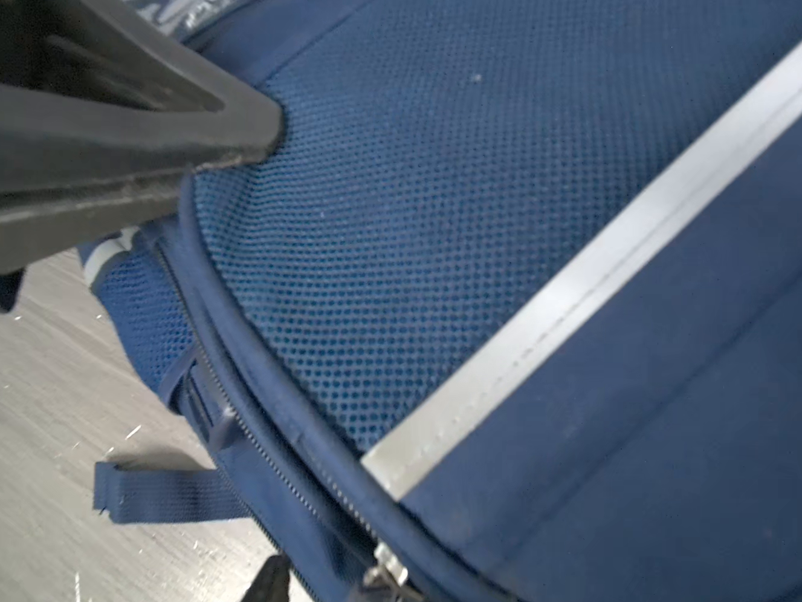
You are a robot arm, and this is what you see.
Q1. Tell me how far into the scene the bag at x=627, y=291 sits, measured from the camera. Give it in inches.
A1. 3.1 in

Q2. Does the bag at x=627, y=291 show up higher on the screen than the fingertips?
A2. yes

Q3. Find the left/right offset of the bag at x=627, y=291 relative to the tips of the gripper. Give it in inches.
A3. 2.0 in right

